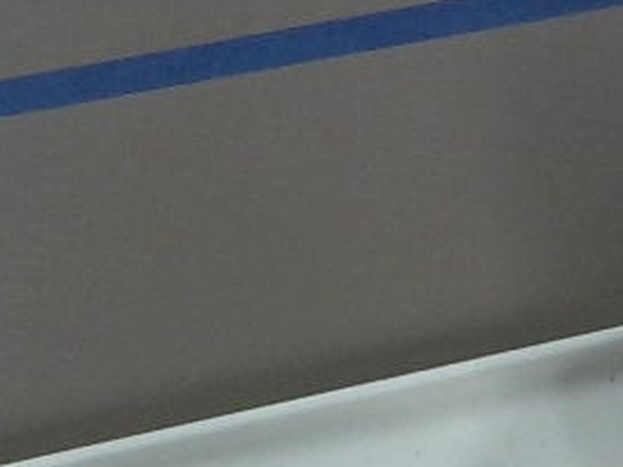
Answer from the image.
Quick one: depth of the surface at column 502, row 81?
Approximately 10.6 inches.
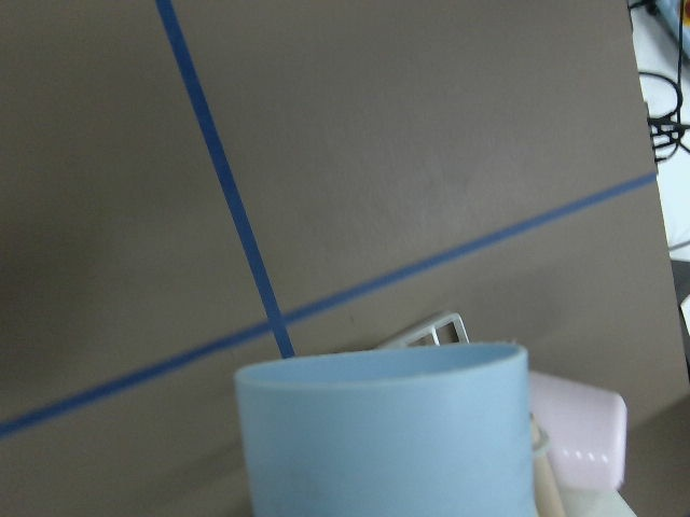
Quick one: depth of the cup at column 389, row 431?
Approximately 4.3 inches.
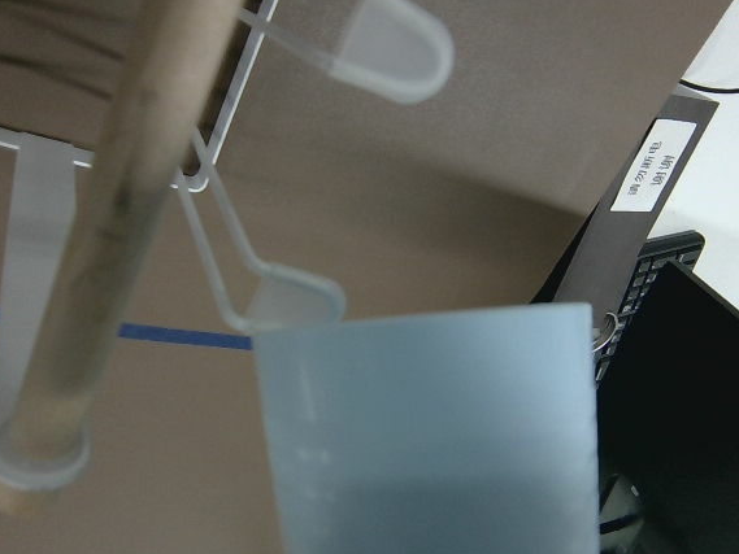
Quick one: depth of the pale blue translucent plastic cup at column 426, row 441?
Approximately 3.9 inches.
